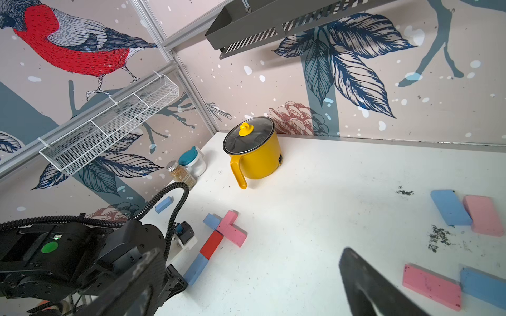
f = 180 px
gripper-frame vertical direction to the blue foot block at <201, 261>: down
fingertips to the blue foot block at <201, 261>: 0.41 m
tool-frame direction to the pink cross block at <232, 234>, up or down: down
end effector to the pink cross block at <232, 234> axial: 0.26 m
